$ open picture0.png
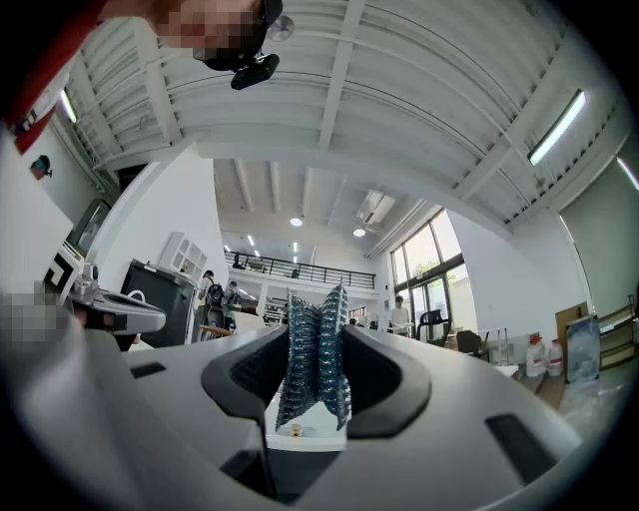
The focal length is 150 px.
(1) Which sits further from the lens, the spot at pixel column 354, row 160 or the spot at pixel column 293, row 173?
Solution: The spot at pixel column 293, row 173
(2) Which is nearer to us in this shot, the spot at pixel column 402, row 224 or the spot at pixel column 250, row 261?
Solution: The spot at pixel column 402, row 224
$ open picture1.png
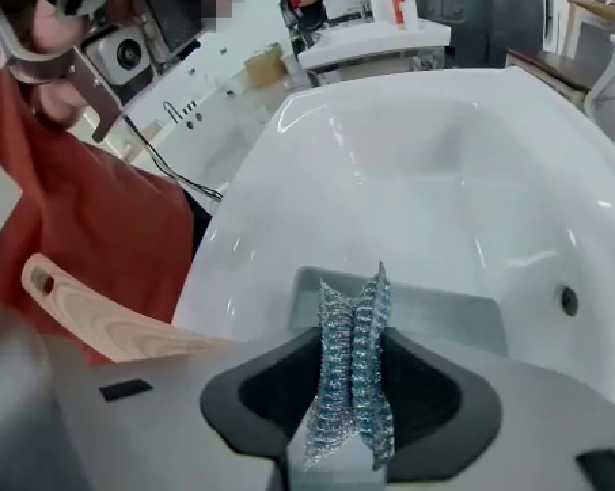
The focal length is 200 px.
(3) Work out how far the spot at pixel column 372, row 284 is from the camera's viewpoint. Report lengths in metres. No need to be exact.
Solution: About 0.1 metres
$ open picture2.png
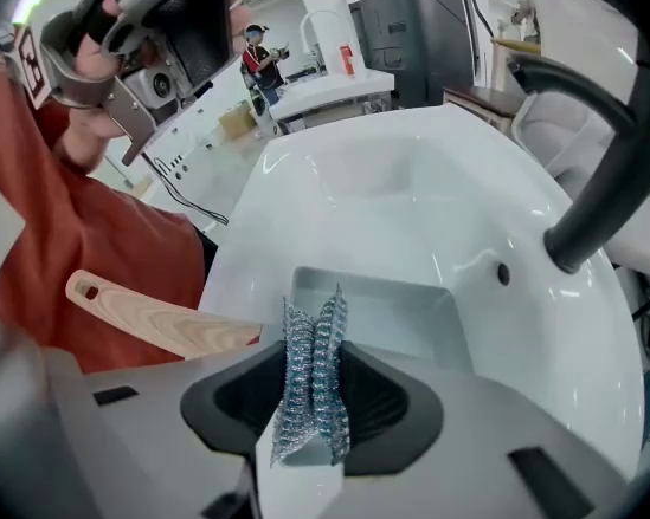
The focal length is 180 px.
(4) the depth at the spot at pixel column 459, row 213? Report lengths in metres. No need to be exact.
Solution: About 0.2 metres
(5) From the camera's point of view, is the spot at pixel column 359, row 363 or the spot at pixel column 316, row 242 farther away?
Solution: The spot at pixel column 316, row 242
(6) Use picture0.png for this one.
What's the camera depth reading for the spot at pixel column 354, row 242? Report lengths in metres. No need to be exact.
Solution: About 6.9 metres
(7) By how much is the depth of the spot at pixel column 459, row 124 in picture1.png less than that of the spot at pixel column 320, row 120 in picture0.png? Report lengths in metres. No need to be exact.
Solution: 1.0 metres
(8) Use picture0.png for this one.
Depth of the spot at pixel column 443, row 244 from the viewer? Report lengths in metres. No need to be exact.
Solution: About 3.6 metres
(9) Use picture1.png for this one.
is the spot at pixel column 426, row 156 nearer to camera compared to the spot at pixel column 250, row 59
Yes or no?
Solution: Yes
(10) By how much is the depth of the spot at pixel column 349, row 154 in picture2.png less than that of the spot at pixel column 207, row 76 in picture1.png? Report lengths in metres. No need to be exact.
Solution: 2.3 metres
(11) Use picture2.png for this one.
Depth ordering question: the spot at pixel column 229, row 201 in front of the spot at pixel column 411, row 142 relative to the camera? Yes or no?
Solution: No
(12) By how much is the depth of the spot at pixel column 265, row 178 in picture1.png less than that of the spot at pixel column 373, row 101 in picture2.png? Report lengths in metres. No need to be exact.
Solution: 0.3 metres
